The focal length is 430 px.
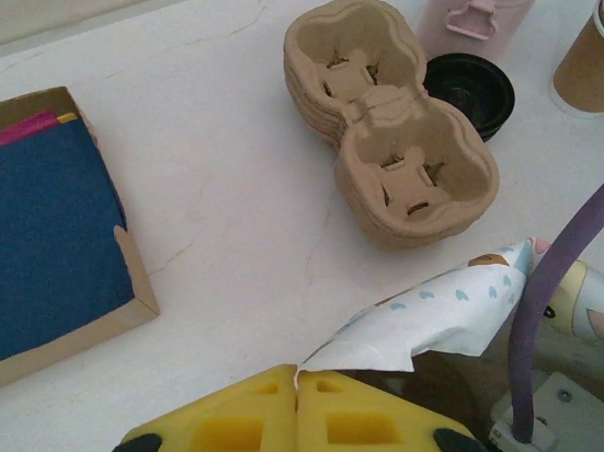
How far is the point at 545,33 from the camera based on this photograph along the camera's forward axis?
1.586ft

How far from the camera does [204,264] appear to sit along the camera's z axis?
0.36 m

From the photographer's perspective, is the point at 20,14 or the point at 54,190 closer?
the point at 54,190

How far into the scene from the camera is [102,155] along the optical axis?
0.40 meters

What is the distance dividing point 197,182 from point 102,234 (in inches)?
3.71

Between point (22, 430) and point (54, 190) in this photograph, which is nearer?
point (22, 430)

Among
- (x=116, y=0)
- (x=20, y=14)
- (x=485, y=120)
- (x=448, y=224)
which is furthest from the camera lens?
(x=116, y=0)

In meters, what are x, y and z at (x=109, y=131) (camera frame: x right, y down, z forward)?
(-0.187, -0.091, 0.410)

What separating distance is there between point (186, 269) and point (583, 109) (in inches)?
16.20

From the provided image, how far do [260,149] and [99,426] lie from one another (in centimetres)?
26.6

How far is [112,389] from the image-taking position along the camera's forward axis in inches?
12.68

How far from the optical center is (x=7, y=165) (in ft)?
1.21

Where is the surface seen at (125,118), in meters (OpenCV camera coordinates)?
(-0.173, -0.105, 0.417)

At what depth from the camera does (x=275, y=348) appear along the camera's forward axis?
0.34 meters

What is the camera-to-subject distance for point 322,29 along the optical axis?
14.36 inches

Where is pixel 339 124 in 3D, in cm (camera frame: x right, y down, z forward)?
(2.9, -8.1, 34.2)

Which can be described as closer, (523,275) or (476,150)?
(523,275)

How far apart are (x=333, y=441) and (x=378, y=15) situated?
370mm

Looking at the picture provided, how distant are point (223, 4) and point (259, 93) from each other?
0.434 feet

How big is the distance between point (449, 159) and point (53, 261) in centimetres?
32.8

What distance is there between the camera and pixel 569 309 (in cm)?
12.1

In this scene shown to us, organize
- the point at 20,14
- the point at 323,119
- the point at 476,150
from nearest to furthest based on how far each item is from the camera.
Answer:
1. the point at 476,150
2. the point at 323,119
3. the point at 20,14

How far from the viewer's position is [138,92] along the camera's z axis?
0.43 m
